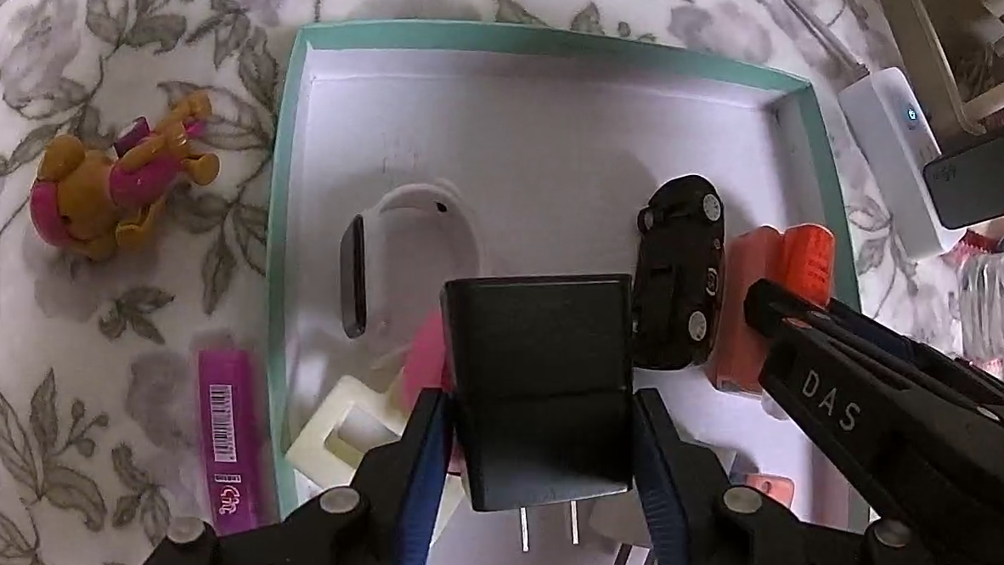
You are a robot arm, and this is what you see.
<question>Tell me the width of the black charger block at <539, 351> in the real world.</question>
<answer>around 1.5 inches</answer>
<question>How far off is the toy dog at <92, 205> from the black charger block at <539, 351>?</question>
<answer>around 6.4 inches</answer>
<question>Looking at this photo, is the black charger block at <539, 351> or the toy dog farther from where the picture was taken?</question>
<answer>the toy dog</answer>
